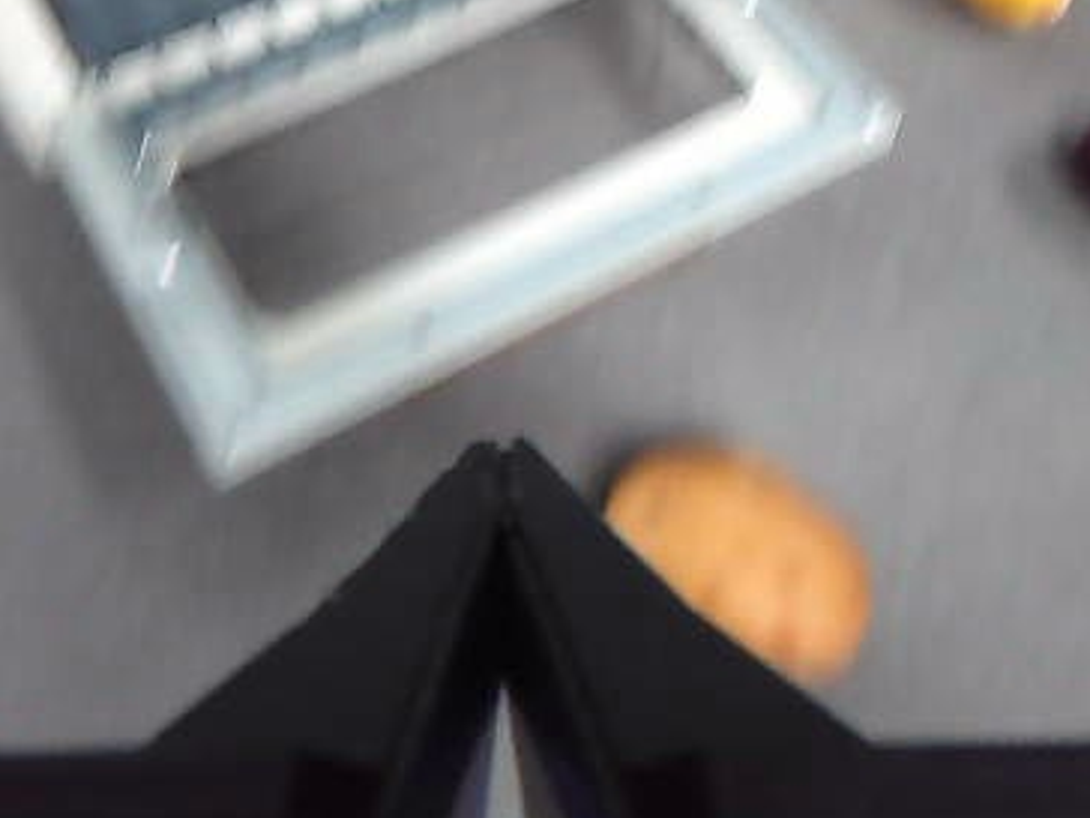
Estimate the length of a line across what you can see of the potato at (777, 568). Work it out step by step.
Real span: about 11.1 cm
Opposite edges: (620, 446), (864, 636)
Apparent span = sqrt((864 - 620)^2 + (636 - 446)^2) = 309 px
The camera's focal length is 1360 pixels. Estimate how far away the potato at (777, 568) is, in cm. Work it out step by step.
Depth = focal length * real span / apparent span = 1360 * 11.1 / 309 = 48.9 cm
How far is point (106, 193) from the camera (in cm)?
52.9
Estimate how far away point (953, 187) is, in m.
0.574
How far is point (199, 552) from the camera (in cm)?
50.1
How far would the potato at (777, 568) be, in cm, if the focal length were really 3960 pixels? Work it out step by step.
Depth = focal length * real span / apparent span = 3960 * 11.1 / 309 = 142.3 cm
